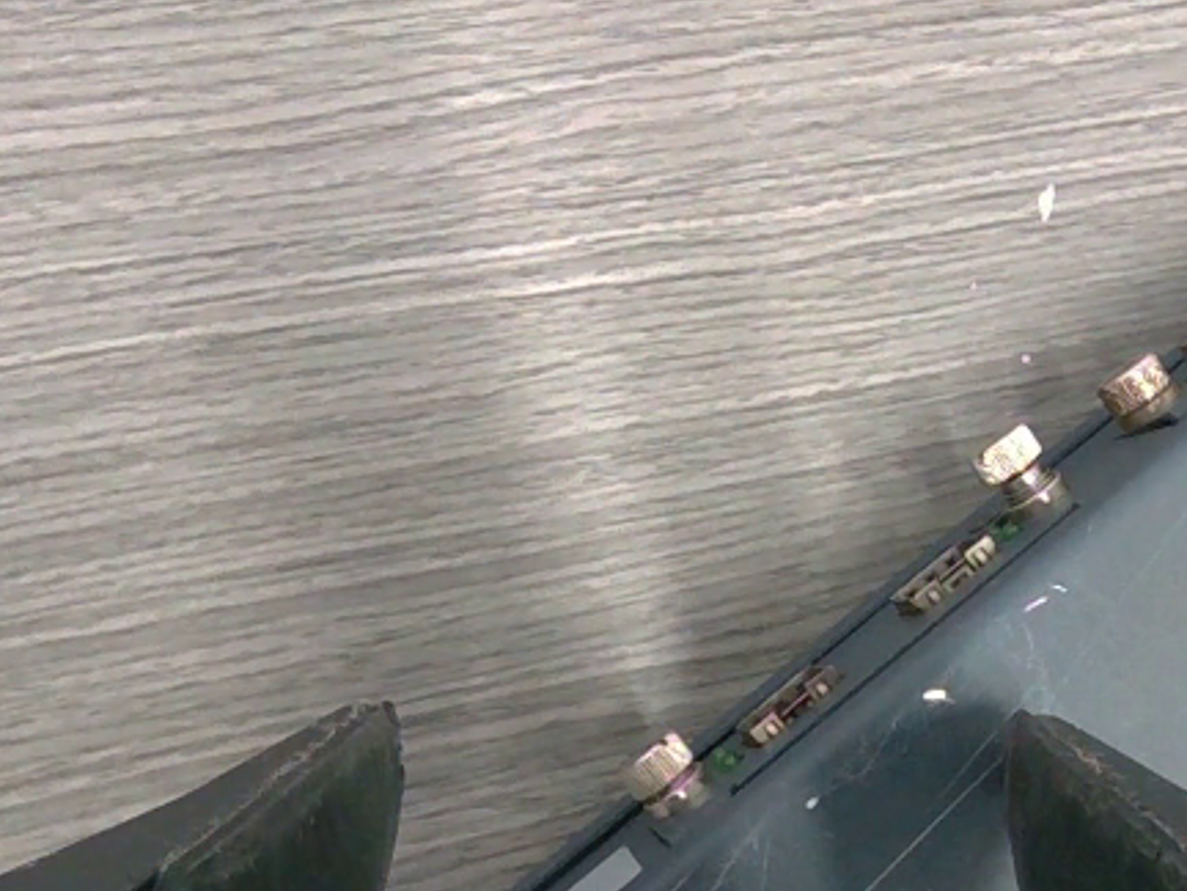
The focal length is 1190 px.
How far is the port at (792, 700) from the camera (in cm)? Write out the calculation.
Actual size ~ 1.6 cm
Edge pixels: (745, 742), (830, 669)
Size in pixels = sqrt((830 - 745)**2 + (742 - 669)**2) = 112 px
Distance = focal length * actual size / size in pixels = 1190 * 1.6 / 112 = 17.0 cm
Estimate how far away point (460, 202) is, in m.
0.185
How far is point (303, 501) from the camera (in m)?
0.179
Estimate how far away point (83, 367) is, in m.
0.174
